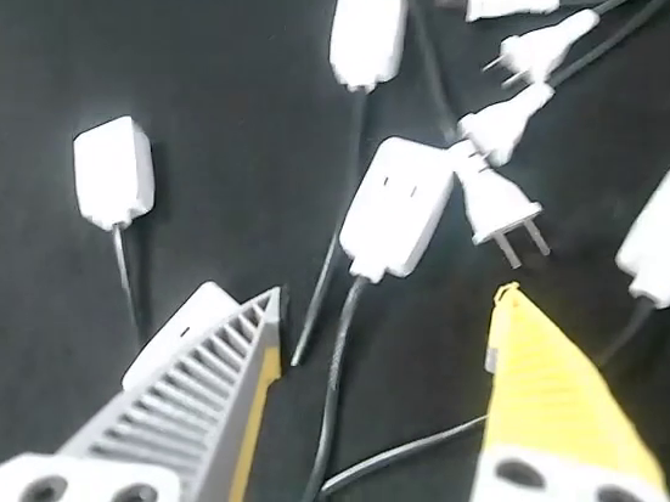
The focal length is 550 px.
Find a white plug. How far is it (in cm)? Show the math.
Pixel: (394, 213)
Edges: (366, 276), (425, 145)
Apparent size = sqrt((425 - 366)**2 + (276 - 145)**2) = 144 px
Real size ~ 5.7 cm
Distance = focal length * real size / apparent size = 550 * 5.7 / 144 = 21.8 cm
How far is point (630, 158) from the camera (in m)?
0.217
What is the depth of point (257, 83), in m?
0.281
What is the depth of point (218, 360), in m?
0.100
